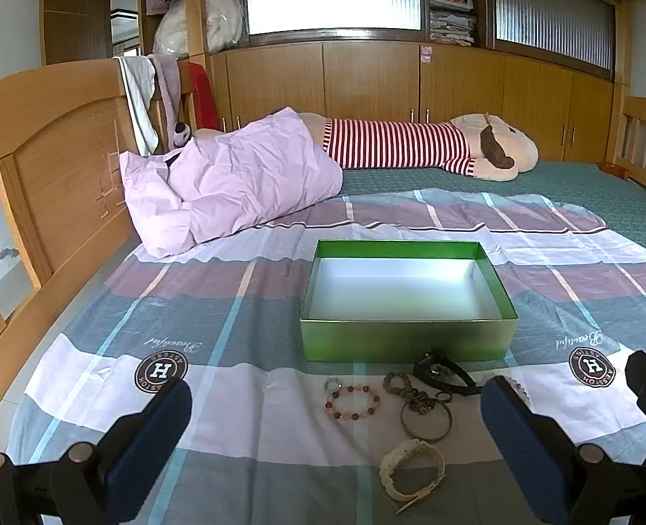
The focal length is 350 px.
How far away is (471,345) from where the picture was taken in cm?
41.3

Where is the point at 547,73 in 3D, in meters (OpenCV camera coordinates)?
(0.987, -0.861, 1.177)

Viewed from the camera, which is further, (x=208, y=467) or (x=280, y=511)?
(x=208, y=467)

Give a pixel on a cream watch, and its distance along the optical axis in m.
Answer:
(412, 468), 0.308 m

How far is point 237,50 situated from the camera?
3.915 ft

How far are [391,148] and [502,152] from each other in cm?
39.1

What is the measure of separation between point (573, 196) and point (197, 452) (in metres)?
1.254

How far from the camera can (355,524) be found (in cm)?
26.0

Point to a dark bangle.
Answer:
[427,422]

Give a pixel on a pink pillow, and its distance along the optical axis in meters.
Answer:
(232, 177), 0.783 meters

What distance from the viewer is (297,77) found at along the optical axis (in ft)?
4.117

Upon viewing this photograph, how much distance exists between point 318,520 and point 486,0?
1757 mm

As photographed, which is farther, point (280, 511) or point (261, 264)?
point (261, 264)

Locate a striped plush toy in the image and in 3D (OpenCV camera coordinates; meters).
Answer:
(421, 143), at (0.340, -0.420, 1.153)

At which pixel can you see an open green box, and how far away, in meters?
[407,338], 0.415 meters

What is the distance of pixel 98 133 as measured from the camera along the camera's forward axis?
2.056 feet

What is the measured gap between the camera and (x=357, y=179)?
1.103 m

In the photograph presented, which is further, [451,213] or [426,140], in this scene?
[426,140]

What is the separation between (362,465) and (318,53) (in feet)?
4.448

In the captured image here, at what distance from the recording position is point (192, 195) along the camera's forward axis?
0.773 m

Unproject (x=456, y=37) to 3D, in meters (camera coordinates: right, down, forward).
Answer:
(0.621, -1.085, 1.348)

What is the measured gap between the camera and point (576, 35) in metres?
1.096

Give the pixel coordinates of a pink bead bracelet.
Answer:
(352, 402)
